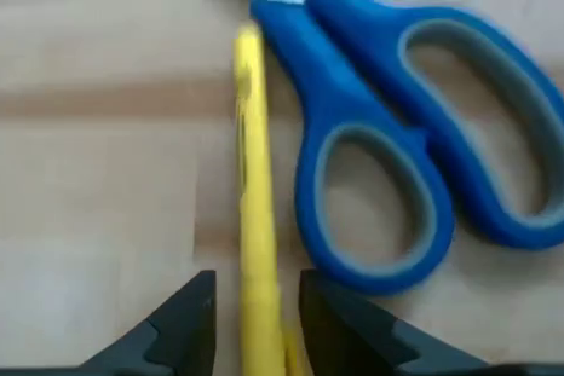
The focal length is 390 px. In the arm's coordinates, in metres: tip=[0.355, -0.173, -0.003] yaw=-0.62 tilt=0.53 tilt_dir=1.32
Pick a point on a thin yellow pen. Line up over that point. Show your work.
Thin yellow pen: pixel (253, 181)
Where the gripper would land: (264, 284)
Gap right in the image ≈ -0.002 m
Gap up in the image ≈ 0.027 m
Image right, in the arm's axes = (cos(yaw), sin(yaw)) = (cos(-0.62), sin(-0.62)) = (0.814, -0.581)
Image up, in the arm's axes = (-sin(yaw), cos(yaw)) = (0.581, 0.814)
Move = gap right × image right + gap up × image up = -0.002 × (0.814, -0.581) + 0.027 × (0.581, 0.814) = (0.014, 0.023) m
New position = tip + move = (0.355, -0.173) + (0.014, 0.023) = (0.369, -0.150) m
Length of the move = √(0.014² + 0.023²) = 0.027 m
Already lined up (within 0.02 m)? 0.027 ≥ 0.02, so no
